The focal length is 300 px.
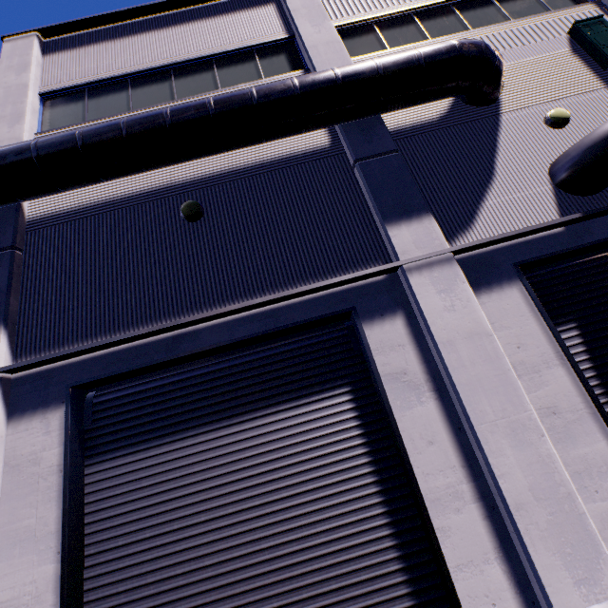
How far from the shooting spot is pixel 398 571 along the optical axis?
4.22 m

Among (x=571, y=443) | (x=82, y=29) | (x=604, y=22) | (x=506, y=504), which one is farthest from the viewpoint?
(x=82, y=29)

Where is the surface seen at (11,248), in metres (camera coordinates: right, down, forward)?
(-5.79, -1.10, 6.03)

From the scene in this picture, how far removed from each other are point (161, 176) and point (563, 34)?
10523mm

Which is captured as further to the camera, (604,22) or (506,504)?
(604,22)

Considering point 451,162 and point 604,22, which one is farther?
point 604,22

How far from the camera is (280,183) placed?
21.2 feet

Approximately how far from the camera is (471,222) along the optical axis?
19.2 feet

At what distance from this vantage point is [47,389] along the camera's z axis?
5.13 meters

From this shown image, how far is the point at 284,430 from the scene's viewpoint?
496 cm

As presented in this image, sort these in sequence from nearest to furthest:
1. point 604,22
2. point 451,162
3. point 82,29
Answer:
point 451,162
point 604,22
point 82,29

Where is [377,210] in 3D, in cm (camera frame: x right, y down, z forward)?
(141, -179, 582)

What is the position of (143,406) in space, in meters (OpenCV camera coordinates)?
(-2.75, 1.76, 5.23)

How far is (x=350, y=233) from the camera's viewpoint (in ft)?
19.4

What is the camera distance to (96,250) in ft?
20.0

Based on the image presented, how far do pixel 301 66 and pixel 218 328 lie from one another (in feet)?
24.0

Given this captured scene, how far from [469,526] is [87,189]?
9.31m

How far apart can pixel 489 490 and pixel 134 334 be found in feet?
19.4

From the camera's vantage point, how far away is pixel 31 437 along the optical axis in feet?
16.0

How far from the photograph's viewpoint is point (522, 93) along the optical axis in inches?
276

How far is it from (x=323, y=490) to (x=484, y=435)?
2.48 meters

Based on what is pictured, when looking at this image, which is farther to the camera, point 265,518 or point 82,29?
point 82,29

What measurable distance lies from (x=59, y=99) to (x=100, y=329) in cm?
704
